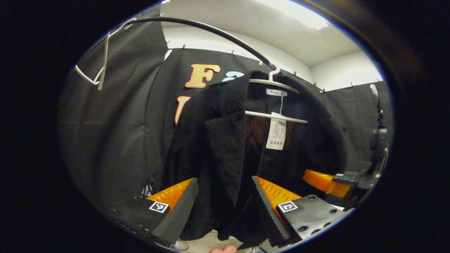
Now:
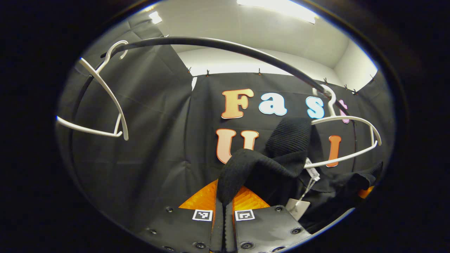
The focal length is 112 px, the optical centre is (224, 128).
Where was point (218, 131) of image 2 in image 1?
[179, 98]
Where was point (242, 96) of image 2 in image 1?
[208, 70]
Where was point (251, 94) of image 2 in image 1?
[218, 69]
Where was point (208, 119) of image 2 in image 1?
[172, 87]
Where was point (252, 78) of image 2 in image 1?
[223, 57]
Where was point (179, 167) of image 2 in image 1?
[138, 131]
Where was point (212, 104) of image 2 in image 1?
[179, 74]
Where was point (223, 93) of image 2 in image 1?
[192, 65]
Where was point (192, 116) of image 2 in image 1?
[158, 84]
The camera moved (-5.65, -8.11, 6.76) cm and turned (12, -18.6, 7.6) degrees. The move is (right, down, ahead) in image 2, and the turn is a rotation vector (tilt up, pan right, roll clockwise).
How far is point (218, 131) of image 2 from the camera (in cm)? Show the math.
Same point in image 1: (179, 98)
Lens distortion: too large to triangulate
Estimated depth ~ 93.9 cm
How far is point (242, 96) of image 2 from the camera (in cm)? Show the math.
Same point in image 1: (208, 70)
Lens distortion: too large to triangulate
Estimated depth ~ 98.3 cm
